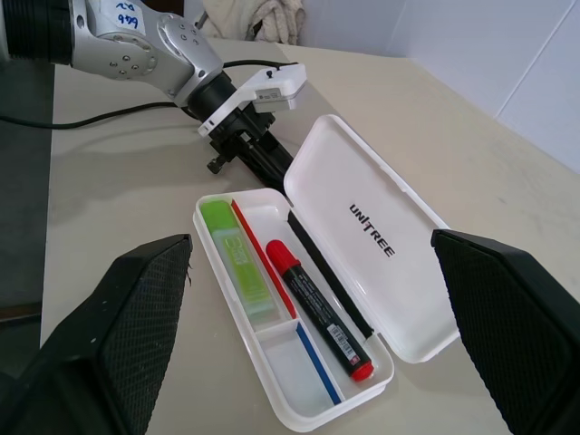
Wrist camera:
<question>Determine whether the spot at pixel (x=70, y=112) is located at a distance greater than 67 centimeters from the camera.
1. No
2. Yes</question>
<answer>1.</answer>
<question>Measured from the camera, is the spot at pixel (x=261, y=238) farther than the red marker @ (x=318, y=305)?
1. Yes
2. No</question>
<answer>1.</answer>
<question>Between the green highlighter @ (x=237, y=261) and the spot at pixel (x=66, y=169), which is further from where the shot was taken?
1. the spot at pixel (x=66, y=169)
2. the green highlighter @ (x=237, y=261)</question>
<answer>1.</answer>
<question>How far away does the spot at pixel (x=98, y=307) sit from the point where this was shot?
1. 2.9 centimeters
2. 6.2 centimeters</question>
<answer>2.</answer>
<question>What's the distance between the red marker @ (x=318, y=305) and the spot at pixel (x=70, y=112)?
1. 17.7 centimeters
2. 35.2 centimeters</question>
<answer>2.</answer>
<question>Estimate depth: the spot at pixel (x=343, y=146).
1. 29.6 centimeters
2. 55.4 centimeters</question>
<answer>1.</answer>
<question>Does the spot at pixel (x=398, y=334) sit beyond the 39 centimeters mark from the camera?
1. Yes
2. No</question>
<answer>2.</answer>
